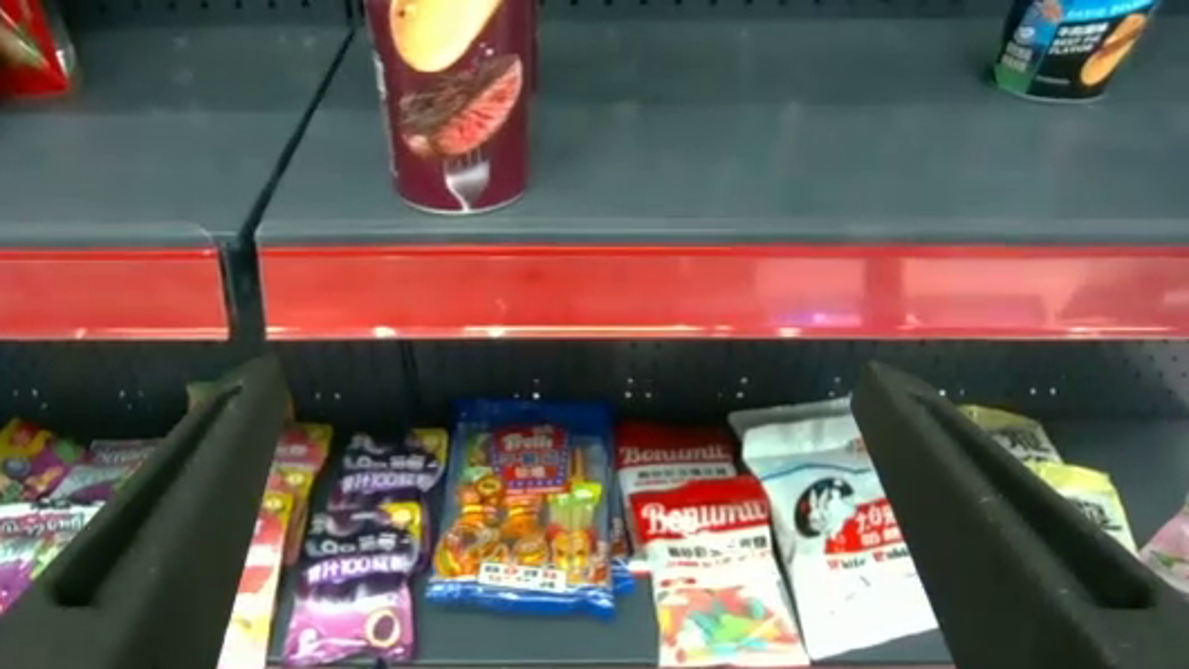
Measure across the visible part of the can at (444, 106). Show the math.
True span ≈ 6.1 cm
Edge pixels: (384, 106), (528, 106)
Apparent span = 528 − 384 = 144 px
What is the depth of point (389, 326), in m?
0.326
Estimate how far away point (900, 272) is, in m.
0.315
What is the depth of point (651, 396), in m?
0.785
